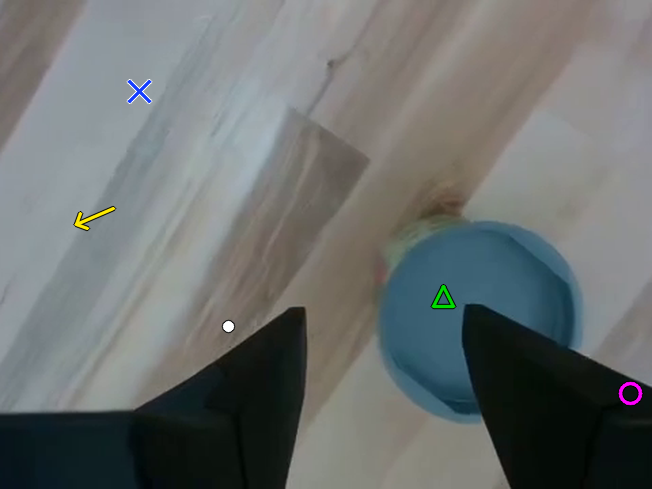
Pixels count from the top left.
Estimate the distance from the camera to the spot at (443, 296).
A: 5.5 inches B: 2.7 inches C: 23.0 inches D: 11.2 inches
A: 5.5 inches
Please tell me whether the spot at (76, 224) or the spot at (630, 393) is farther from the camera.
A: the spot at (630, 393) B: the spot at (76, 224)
B: the spot at (76, 224)
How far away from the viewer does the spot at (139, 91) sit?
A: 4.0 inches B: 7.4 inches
B: 7.4 inches
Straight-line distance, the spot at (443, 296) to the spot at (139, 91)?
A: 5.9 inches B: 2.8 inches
A: 5.9 inches
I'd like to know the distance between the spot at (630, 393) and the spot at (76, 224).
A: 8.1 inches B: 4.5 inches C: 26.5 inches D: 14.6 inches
A: 8.1 inches
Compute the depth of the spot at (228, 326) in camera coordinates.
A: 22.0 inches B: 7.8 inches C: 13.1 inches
B: 7.8 inches
